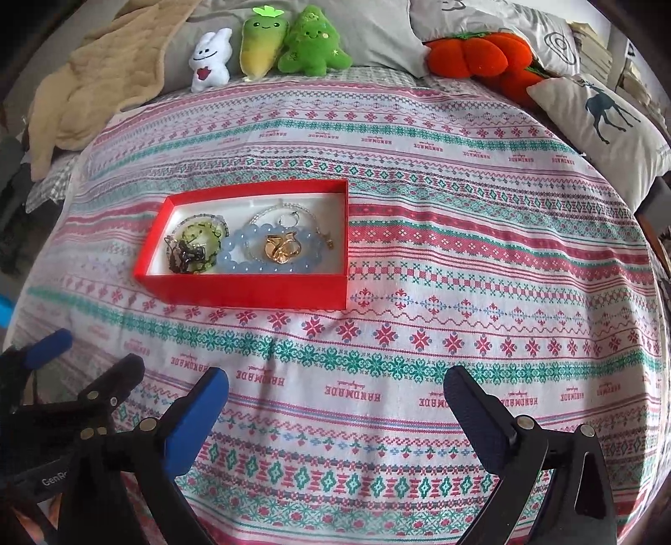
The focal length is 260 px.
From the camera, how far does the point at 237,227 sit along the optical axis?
8.18 inches

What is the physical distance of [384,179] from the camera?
0.274 m

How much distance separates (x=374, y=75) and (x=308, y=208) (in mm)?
510

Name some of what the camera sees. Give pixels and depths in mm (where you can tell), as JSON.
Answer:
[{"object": "patterned bedspread", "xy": [461, 251], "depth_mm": 227}, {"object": "orange pumpkin cushion", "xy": [474, 55]}, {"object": "beige blanket", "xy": [97, 84]}, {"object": "deer pillow", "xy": [604, 117]}, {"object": "thin silver chain", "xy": [305, 210]}]

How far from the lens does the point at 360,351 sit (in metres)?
0.193

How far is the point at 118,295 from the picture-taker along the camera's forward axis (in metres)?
0.211

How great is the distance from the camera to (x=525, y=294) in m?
0.206

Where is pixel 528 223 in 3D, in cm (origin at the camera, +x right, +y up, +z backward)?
(23.3, 8.7, -24.2)

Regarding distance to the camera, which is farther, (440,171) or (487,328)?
(440,171)

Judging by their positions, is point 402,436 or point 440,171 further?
point 440,171

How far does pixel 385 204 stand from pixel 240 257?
0.492ft

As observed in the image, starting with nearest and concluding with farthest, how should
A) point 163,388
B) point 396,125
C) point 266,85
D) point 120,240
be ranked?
point 163,388, point 120,240, point 396,125, point 266,85

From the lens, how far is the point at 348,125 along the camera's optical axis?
30.8 centimetres

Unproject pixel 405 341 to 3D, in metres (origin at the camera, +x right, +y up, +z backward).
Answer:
(0.053, -0.036, -0.192)

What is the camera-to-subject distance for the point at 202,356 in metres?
0.193

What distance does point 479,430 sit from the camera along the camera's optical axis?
2.80 inches

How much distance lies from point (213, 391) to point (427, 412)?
15.1cm

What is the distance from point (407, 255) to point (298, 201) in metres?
0.106
